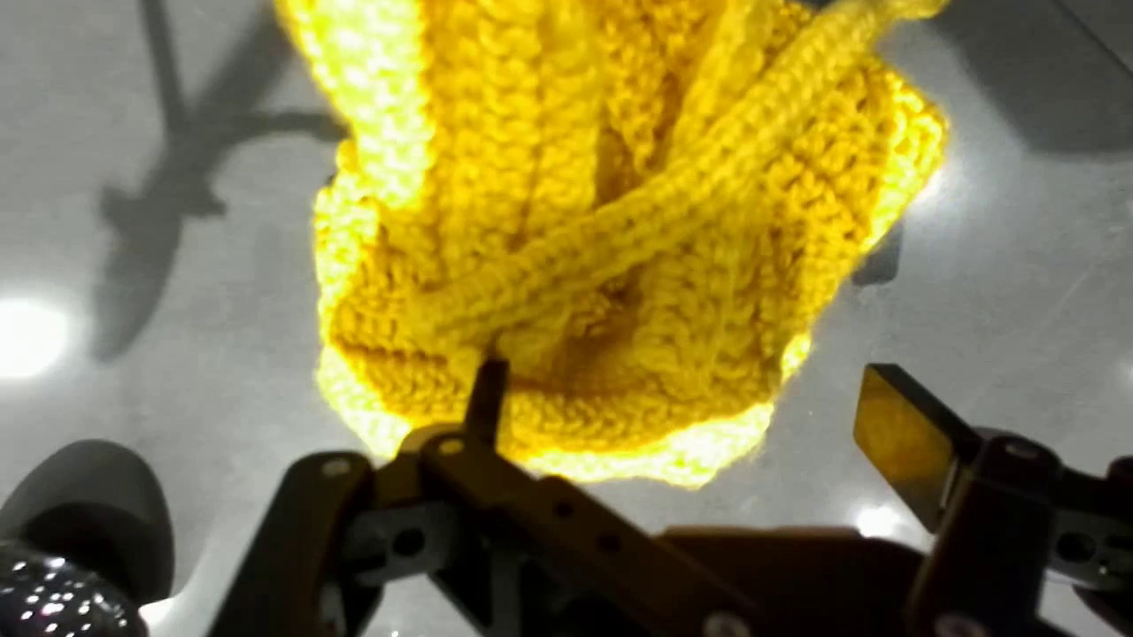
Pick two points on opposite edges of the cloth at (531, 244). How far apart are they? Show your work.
Physical size ≈ 13.3 cm
Edges: (313, 244), (877, 244)
Size in the image = 877 − 313 = 564 px
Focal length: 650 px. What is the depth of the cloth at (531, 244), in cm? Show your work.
Depth = focal length × physical size ÷ size in the image = 650 × 13.3 ÷ 564 = 15.3 cm
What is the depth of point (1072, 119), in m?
0.21
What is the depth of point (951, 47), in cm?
20.0
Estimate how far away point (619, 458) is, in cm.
15.9
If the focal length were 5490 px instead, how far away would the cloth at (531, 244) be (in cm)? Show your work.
Depth = focal length × physical size ÷ size in the image = 5490 × 13.3 ÷ 564 = 129.5 cm
